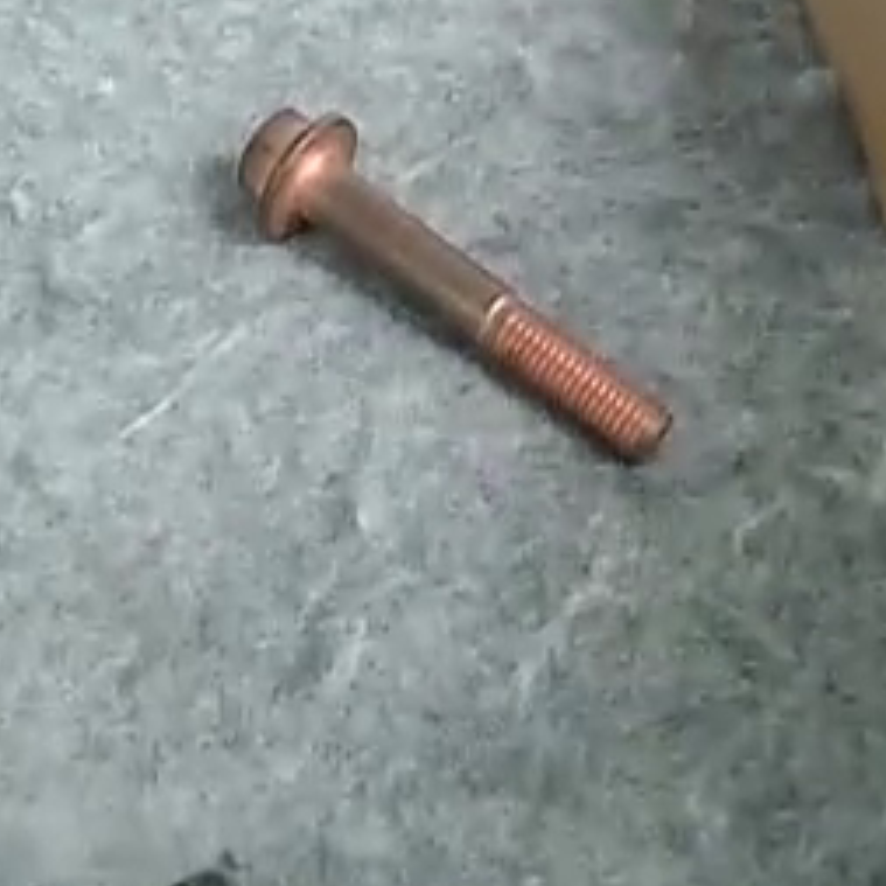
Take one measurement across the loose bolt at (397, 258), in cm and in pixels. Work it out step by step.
Physical size ~ 7.4 cm
Endpoints: (254, 130), (614, 453)
Apparent size = sqrt((614 - 254)**2 + (453 - 130)**2) = 484 px
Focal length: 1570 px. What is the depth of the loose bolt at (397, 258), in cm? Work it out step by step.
Distance = focal length * physical size / apparent size = 1570 * 7.4 / 484 = 24.0 cm
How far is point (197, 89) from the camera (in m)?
0.26
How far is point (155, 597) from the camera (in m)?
0.21
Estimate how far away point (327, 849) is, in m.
0.20
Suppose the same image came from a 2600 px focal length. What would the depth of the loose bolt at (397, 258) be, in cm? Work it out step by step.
Distance = focal length * physical size / apparent size = 2600 * 7.4 / 484 = 39.8 cm
